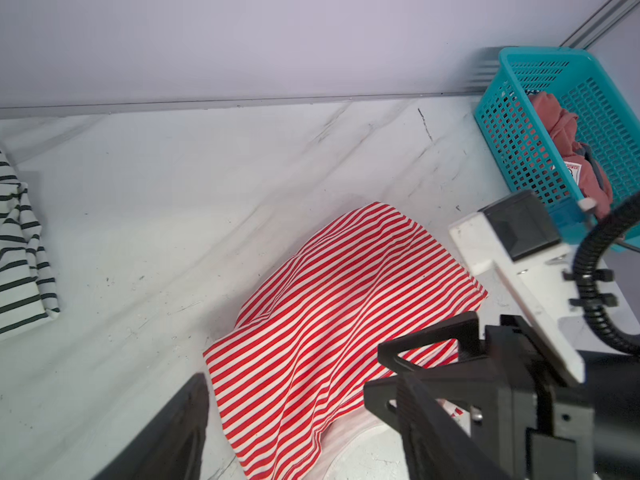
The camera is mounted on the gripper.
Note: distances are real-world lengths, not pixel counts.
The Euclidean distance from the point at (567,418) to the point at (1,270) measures 17.2 inches.
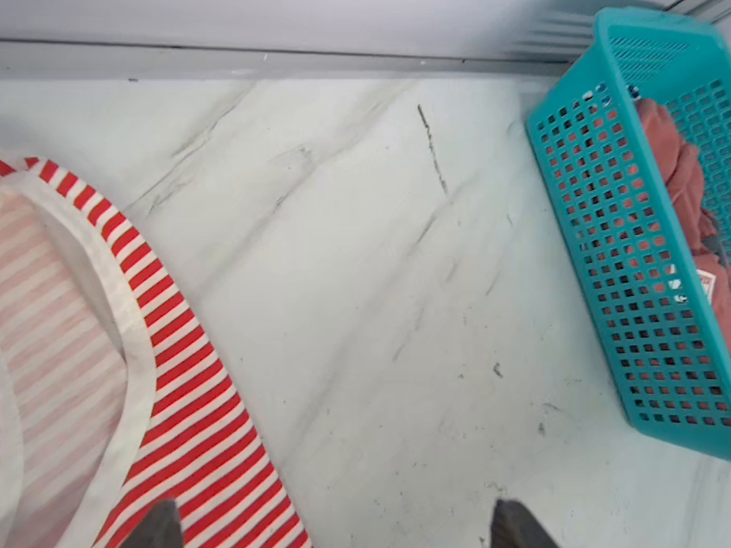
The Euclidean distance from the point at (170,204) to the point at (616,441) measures 15.5 inches.
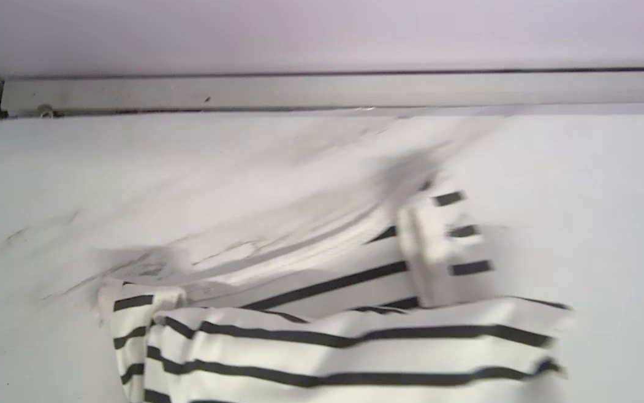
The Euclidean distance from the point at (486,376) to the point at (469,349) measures 0.5 inches.
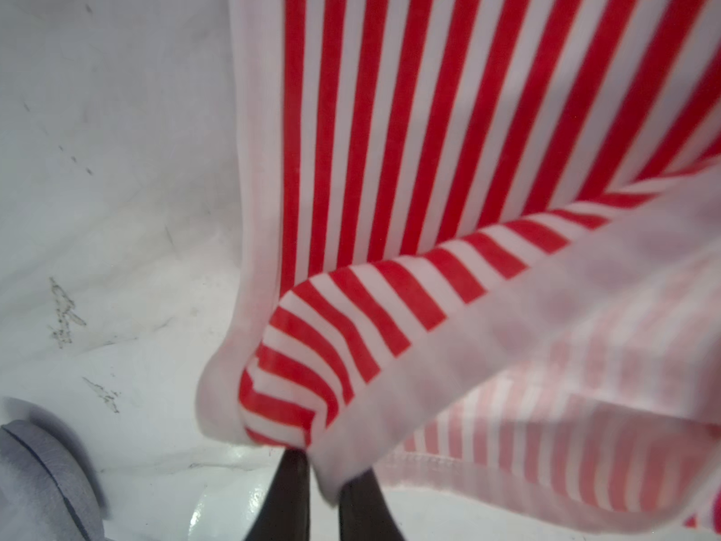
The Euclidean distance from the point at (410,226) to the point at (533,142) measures 1.3 inches.
